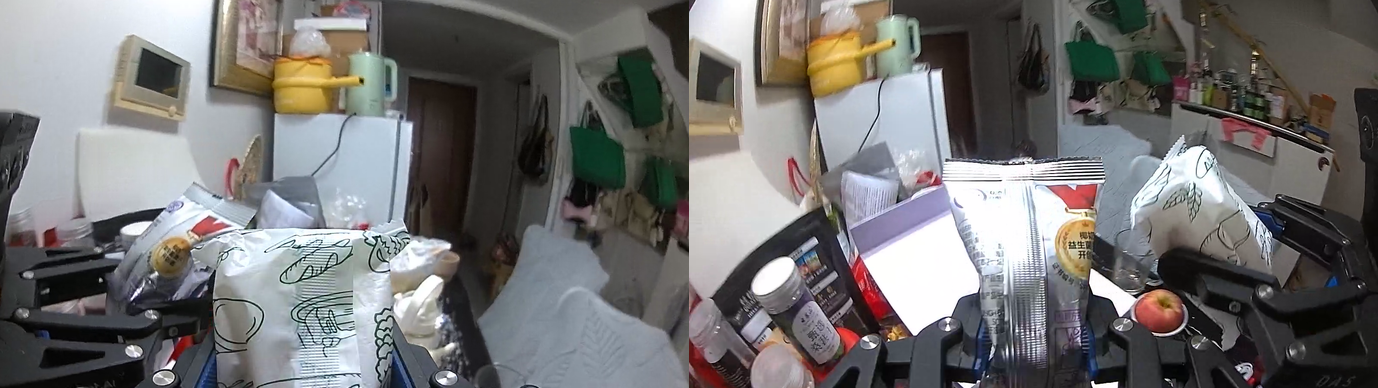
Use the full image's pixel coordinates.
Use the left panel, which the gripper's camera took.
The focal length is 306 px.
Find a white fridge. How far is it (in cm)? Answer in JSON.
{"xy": [341, 165], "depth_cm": 105.6}
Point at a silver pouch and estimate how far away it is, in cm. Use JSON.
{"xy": [172, 254], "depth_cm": 13.2}
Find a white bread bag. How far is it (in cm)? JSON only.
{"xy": [306, 334], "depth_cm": 8.6}
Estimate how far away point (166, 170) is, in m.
0.622
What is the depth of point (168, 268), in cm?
13.1
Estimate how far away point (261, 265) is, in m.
0.094
